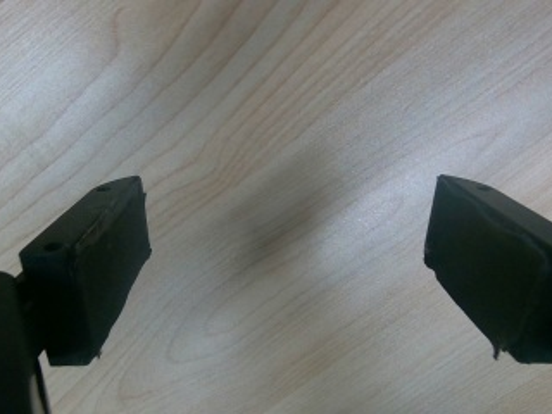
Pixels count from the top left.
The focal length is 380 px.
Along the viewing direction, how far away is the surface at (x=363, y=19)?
15.3 centimetres.
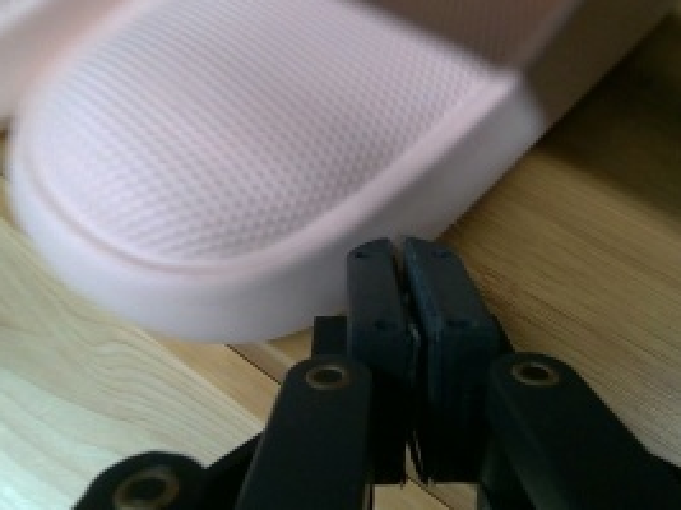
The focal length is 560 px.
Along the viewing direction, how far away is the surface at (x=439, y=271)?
8.9 centimetres.
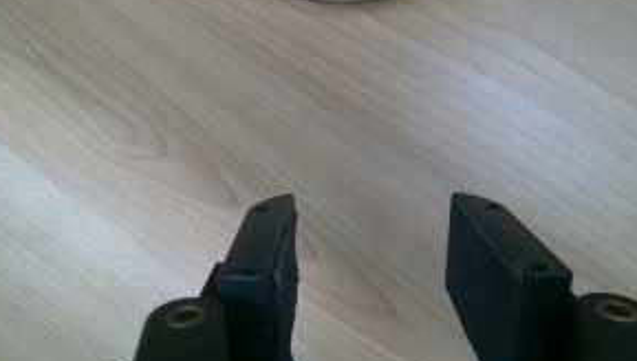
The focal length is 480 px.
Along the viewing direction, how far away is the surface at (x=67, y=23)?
21.4 centimetres.
